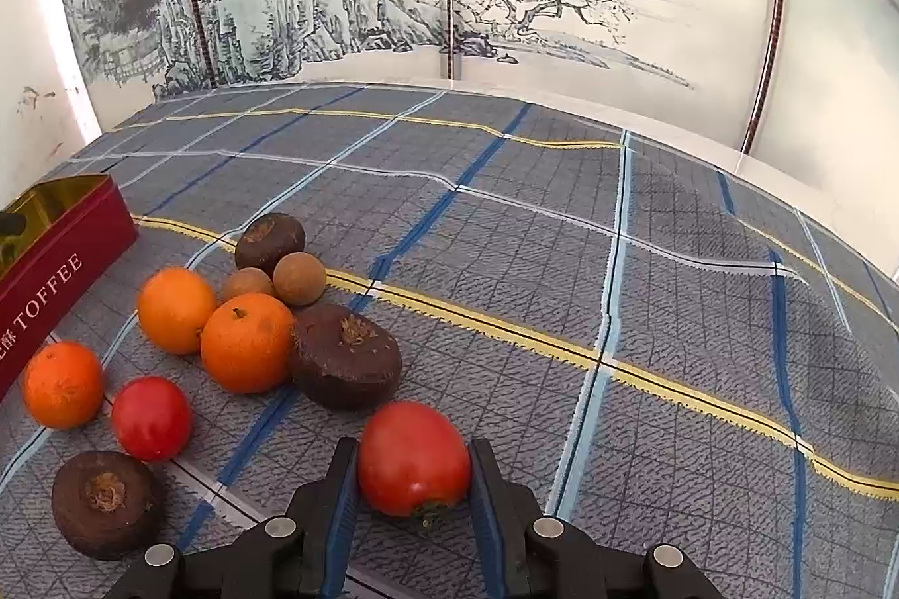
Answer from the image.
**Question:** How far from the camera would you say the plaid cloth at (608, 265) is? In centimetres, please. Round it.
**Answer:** Estimated at 19 cm.

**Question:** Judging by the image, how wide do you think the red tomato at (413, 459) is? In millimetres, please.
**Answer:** Best guess: 30 mm.

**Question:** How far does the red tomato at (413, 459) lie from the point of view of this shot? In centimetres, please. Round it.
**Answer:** Maybe 10 cm.

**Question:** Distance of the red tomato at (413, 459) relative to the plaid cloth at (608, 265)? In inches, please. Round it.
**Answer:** Roughly 6 in.

